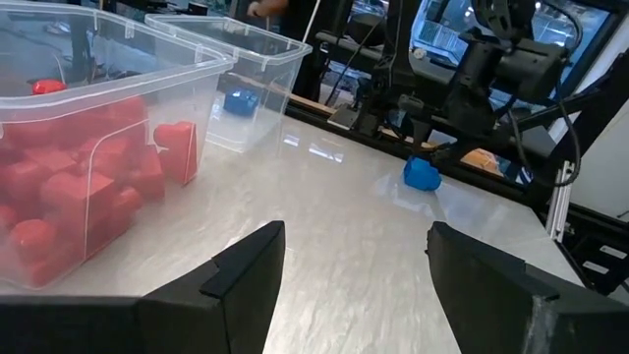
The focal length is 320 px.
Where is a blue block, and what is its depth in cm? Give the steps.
Position in the image: (423, 177)
Edge pixels: (404, 168), (440, 182)
Span in the image = √((440 - 404)² + (182 - 168)²) = 39 px
Physical span ≈ 6.6 cm
Depth = focal length × physical span / span in the image = 320 × 6.6 / 39 = 54.2 cm
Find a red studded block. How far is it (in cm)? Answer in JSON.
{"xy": [173, 136], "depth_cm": 31.1}
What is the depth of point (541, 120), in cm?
55.9
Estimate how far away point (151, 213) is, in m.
0.319
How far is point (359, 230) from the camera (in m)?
0.394
